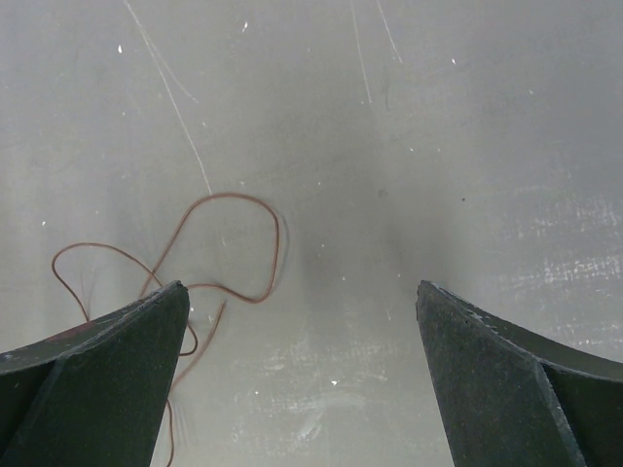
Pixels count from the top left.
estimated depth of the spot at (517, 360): 7.8 cm
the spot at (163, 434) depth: 27.8 cm
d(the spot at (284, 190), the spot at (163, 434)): 20.1 cm
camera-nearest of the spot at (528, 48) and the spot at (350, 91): The spot at (528, 48)
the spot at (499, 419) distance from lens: 8.5 cm
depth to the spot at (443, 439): 20.9 cm
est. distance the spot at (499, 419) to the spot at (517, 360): 1.7 cm
